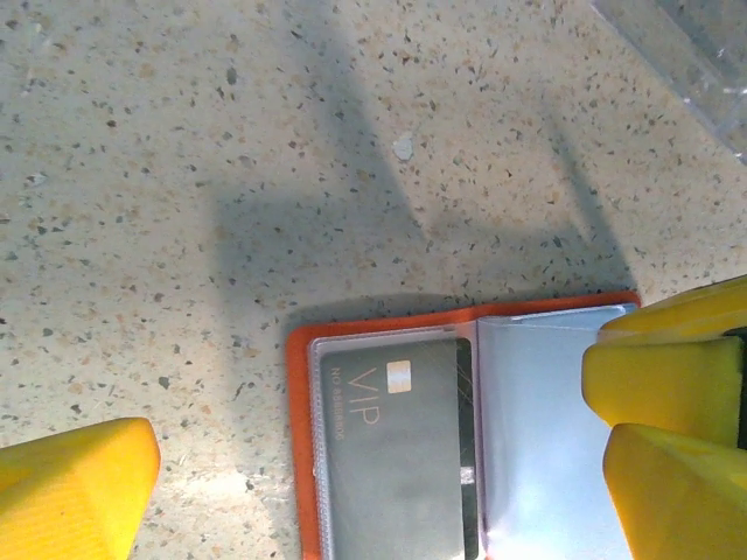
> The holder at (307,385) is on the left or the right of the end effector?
left
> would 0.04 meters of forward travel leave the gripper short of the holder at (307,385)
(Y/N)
Y
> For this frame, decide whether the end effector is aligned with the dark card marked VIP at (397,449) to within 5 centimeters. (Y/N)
N
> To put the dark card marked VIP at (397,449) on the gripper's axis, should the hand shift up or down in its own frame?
down
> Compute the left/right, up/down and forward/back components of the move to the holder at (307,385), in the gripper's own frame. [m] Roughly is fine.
0.03 meters left, 0.03 meters down, 0.06 meters forward
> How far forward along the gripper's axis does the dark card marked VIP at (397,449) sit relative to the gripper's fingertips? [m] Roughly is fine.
0.05 meters
